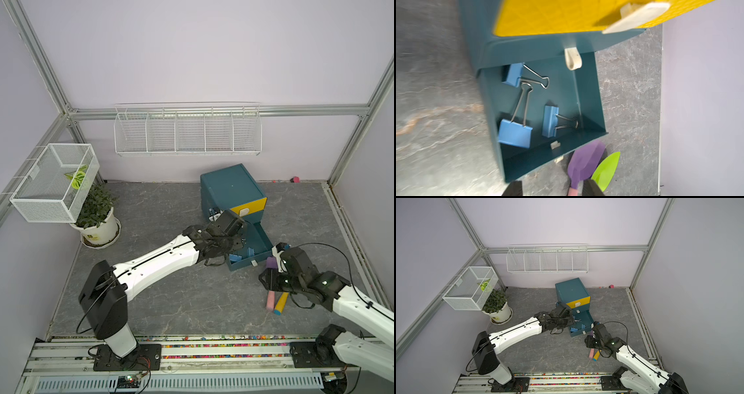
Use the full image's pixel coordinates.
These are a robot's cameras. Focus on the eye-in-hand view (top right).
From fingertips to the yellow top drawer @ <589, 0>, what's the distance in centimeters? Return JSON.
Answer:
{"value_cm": 10.2}
